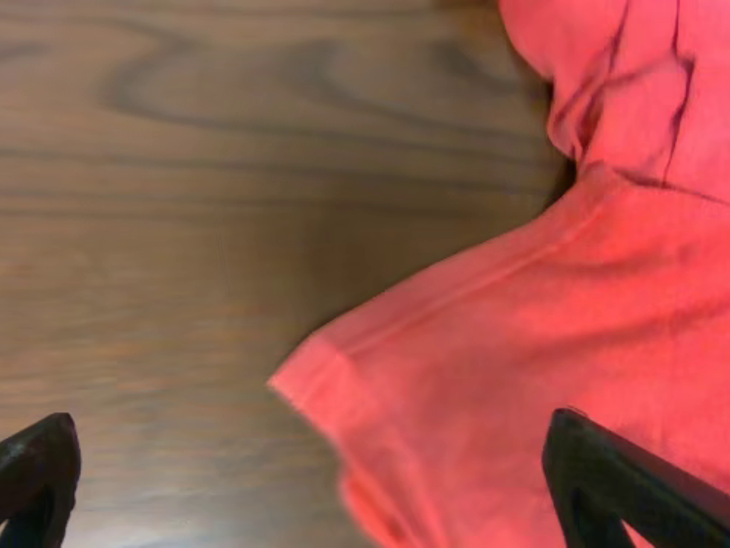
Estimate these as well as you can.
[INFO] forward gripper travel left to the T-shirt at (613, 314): 10.8 cm.
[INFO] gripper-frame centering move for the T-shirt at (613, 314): 12.8 cm right, 3.0 cm down.
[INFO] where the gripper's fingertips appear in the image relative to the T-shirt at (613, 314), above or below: Below.
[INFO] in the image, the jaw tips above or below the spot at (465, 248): Below.
